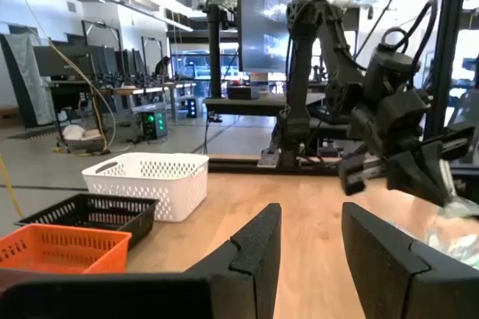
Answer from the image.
Are my fingertips within 200 mm of the small orange plastic bin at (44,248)? Answer yes or no.
Answer:
No
